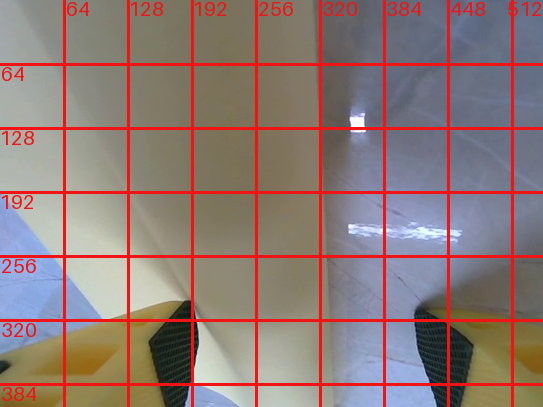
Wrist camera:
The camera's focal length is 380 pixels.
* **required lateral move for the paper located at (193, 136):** left
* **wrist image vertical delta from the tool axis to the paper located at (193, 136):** up: 49 mm
